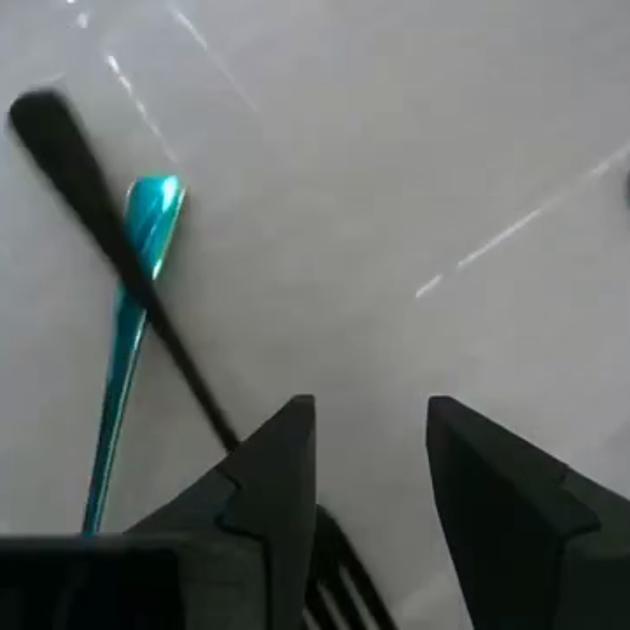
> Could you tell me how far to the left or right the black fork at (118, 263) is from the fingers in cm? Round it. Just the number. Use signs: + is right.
-7
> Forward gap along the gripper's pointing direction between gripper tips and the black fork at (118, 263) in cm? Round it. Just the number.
7
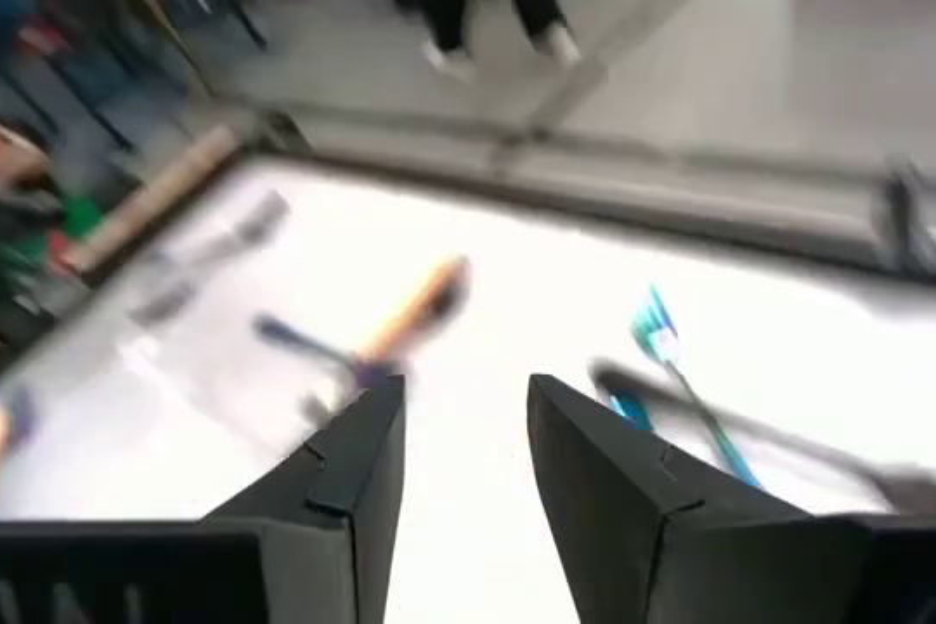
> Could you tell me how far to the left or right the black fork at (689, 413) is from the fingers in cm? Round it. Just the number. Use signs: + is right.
13
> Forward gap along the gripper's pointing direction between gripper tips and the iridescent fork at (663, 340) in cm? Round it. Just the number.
22
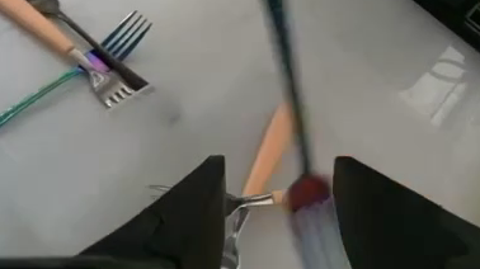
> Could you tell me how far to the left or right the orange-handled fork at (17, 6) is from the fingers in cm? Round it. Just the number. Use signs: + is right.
-20
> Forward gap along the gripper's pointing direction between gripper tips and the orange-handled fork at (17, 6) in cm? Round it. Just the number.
24
